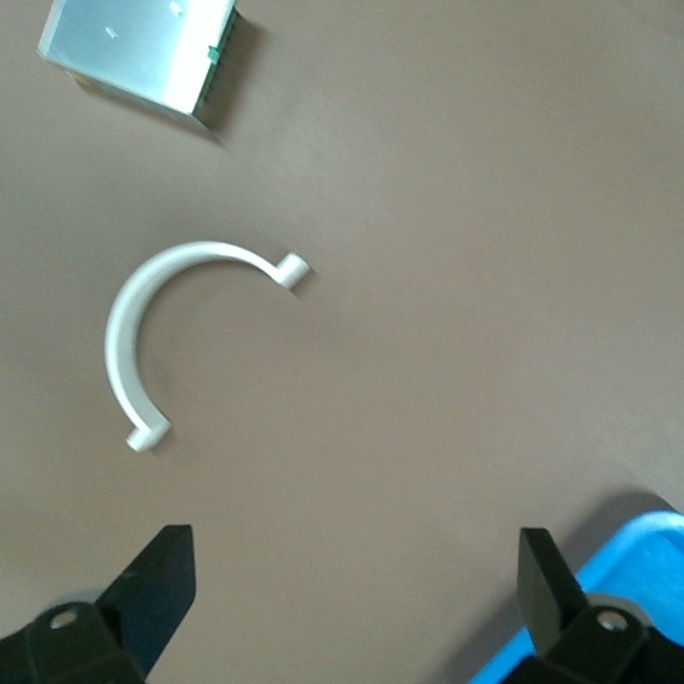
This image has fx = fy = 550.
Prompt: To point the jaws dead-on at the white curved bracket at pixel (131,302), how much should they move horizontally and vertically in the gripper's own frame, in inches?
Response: 7.6 in to the left; 2.9 in up

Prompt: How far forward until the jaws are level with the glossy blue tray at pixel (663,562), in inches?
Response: 9.3 in

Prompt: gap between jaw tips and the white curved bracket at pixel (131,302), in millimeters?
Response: 346 mm

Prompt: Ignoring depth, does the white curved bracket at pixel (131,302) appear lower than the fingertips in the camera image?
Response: no

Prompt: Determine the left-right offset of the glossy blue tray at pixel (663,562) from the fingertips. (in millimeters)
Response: 214 mm to the right

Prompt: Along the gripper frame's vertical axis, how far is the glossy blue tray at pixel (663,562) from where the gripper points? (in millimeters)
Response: 119 mm down

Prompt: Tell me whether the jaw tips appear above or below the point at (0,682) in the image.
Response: above

